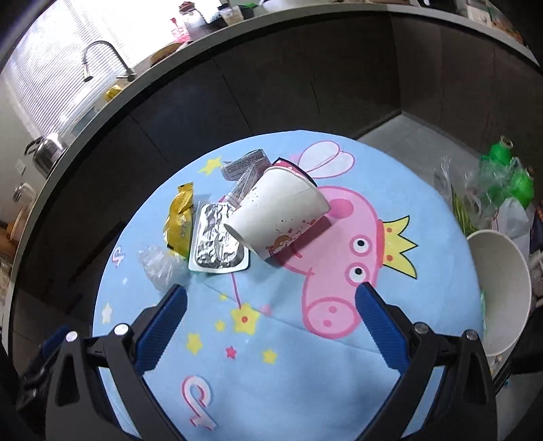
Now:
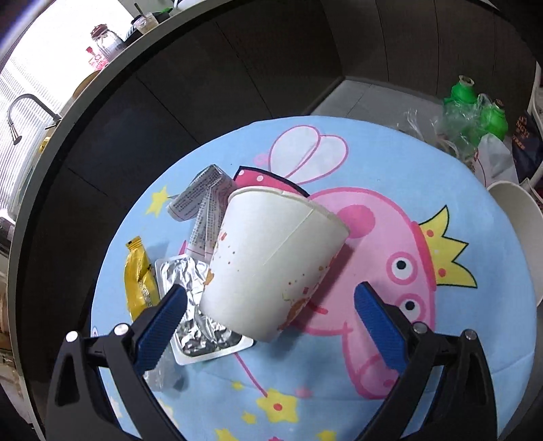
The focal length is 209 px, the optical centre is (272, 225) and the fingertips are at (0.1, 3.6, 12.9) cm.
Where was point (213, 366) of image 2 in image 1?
[212, 280]
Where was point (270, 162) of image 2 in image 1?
[300, 160]
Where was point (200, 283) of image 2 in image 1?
[227, 219]
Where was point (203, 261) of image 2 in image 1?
[235, 205]
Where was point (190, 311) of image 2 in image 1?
[213, 236]
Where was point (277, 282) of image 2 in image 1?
[275, 217]
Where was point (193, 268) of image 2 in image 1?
[225, 211]
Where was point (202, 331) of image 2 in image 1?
[216, 251]
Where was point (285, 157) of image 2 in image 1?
[310, 159]
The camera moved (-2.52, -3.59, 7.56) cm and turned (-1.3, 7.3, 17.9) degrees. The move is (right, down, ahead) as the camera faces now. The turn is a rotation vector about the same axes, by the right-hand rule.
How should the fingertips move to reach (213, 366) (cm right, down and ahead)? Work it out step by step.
Match in image 1: (212, 280)
Lens distortion: too large to triangulate
Estimated depth ≈ 13.5 cm
Right of the camera ≈ -4.7 cm
Down from the camera ≈ 11.3 cm
Offset = (right, down, depth) − fingertips = (-4.7, 11.3, 13.5) − (0.1, 3.6, 12.9) = (-4.8, 7.7, 0.6) cm
Between the fingers? no
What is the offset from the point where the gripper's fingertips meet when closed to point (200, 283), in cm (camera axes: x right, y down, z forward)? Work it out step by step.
Match in image 1: (227, 219)
Lens distortion: small
Corrected for the turn = (227, 219) rotated by (1.3, -7.3, -17.9) degrees = (198, 233)
Parallax in y = 233 − 283 = -50 px
Pixels from centre = 233 − 225 = 8 px
Depth = (focal length × move down − pixels from centre × move ahead) ÷ parallax = (209 × (-3.59) − 8 × 7.56) ÷ (-50) = (-750.31 − 60.48) ÷ (-50) = -810.79 ÷ (-50) = 16.2 cm
Right of the camera ≈ -6.0 cm
Down from the camera ≈ 4.8 cm
Offset = (right, down, depth) − fingertips = (-6.0, 4.8, 16.2) − (0.1, 3.6, 12.9) = (-6.1, 1.2, 3.3) cm
Between the fingers? no
